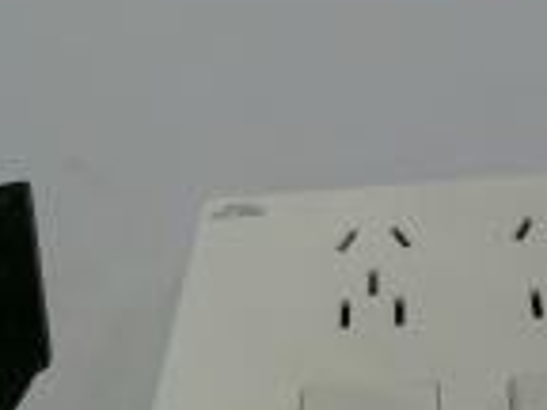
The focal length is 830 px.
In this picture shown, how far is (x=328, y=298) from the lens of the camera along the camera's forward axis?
7.79 inches

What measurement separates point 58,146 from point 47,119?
2.0 cm

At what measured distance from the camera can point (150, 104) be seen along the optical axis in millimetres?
314

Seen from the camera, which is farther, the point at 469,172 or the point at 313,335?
the point at 469,172

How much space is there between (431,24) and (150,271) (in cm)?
14.7

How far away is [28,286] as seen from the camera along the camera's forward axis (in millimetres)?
92

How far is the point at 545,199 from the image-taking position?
20.5 centimetres

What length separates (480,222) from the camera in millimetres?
204

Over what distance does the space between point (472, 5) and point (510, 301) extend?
0.169m

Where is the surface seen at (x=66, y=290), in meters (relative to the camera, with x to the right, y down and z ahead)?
(-0.060, 0.025, 0.252)

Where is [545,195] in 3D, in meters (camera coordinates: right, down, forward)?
(0.069, -0.002, 0.205)

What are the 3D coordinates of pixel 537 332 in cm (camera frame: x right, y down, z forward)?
(5.8, 2.8, 17.8)

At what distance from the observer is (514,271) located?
0.191m

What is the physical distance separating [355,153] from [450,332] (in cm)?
9.9

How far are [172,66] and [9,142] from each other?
67 millimetres

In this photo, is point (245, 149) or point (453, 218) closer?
point (453, 218)

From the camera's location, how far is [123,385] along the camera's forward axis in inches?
8.78

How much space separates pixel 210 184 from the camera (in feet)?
0.897

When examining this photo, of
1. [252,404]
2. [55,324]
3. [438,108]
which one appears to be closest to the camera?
[252,404]

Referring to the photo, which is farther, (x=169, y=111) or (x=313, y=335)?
(x=169, y=111)

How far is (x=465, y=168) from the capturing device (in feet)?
0.835

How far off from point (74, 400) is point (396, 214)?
97mm

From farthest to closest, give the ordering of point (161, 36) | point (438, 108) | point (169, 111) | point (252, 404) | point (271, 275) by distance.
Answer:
point (161, 36) → point (169, 111) → point (438, 108) → point (271, 275) → point (252, 404)
